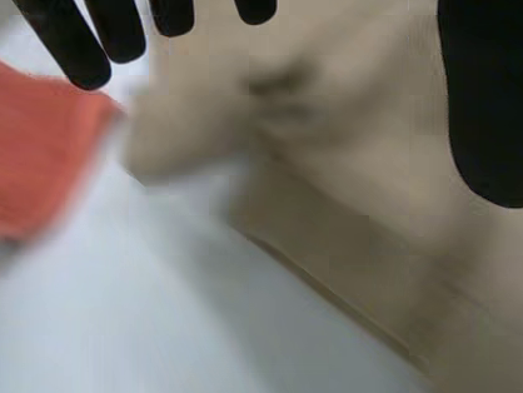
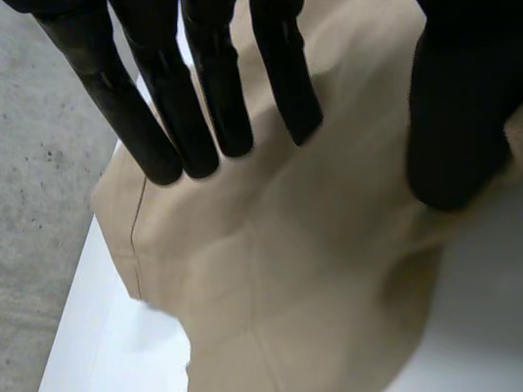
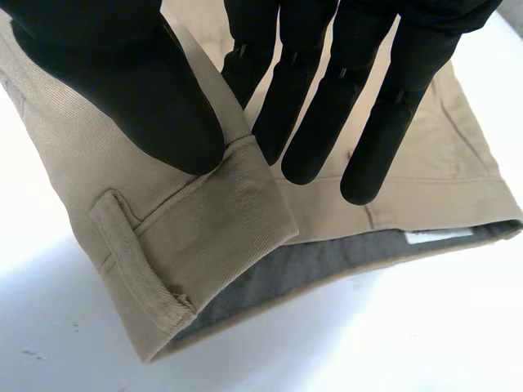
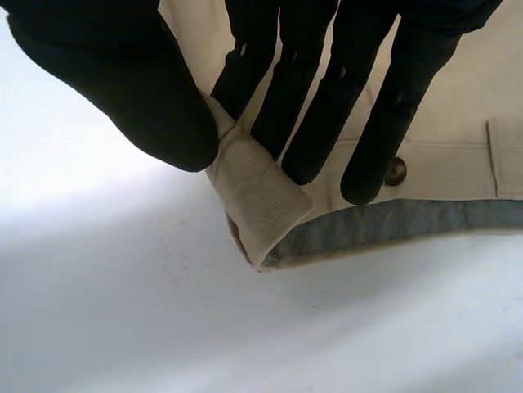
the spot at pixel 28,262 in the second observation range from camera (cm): 46.8
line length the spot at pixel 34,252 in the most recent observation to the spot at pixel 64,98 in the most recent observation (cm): 9.1
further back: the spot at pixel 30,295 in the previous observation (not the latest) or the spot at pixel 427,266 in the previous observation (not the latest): spot at pixel 427,266 in the previous observation (not the latest)
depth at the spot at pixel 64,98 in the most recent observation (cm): 18.6
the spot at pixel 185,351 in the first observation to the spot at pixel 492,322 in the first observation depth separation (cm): 4.4
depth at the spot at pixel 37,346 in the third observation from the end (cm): 44.3
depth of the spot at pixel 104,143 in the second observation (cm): 58.5
